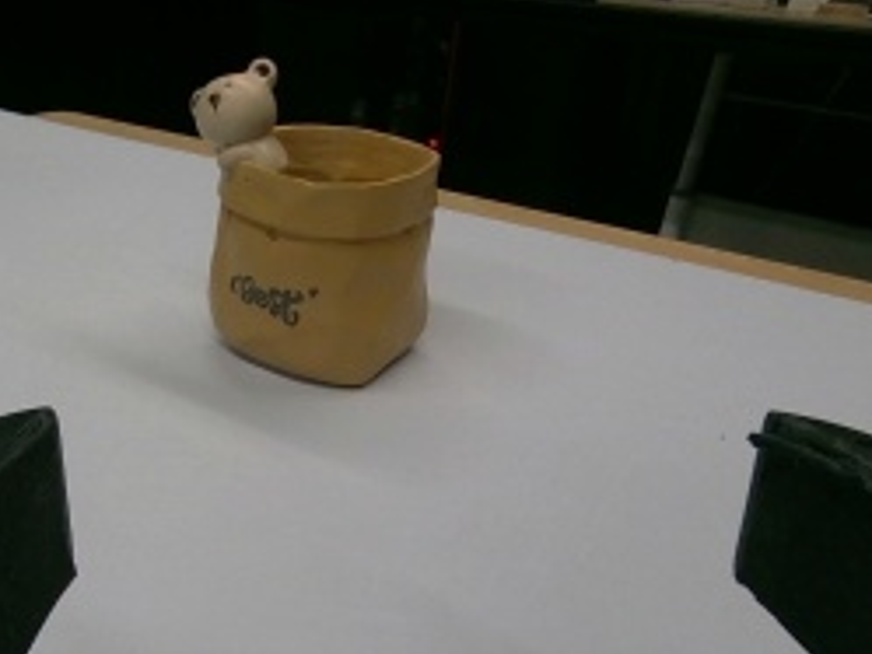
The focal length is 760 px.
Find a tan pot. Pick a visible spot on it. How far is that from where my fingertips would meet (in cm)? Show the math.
Where the fingertips would meet: pixel (394, 470), depth ~ 11.2 cm
Tan pot: pixel (316, 292), depth ~ 26.3 cm
Forward = object depth - fingertip depth = 26.3 - 11.2 = 15.1 cm
Right of the fingertips ~ -1.5 cm
Down from the fingertips ~ -5.1 cm
Straight-line distance = sqrt(forward**2 + right**2 + down**2) = sqrt(15.1**2 + (-1.5)**2 + (-5.1)**2) = 16.0 cm
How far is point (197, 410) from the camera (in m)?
0.271
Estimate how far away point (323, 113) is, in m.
1.658
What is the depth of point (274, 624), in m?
0.191
